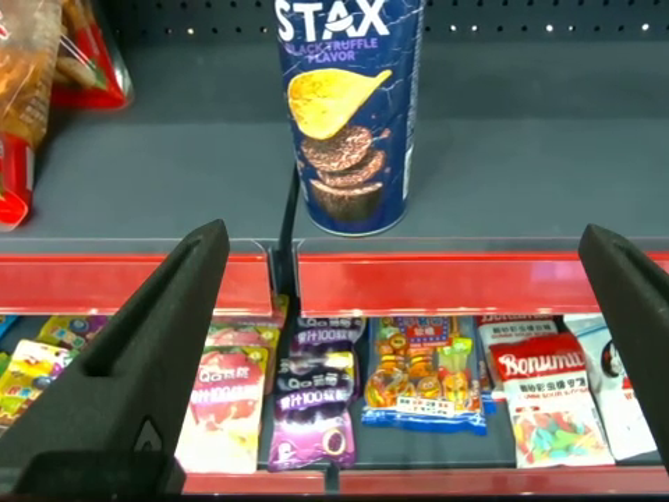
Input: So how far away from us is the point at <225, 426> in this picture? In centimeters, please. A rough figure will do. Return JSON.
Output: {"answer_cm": 62}
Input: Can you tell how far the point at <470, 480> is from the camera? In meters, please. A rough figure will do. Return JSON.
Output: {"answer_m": 0.57}
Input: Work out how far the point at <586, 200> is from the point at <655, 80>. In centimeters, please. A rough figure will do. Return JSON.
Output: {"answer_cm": 21}
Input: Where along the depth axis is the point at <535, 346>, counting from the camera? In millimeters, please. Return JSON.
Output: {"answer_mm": 619}
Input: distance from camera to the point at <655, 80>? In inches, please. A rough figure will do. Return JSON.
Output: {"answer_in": 16}
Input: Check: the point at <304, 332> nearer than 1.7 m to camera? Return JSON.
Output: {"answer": true}
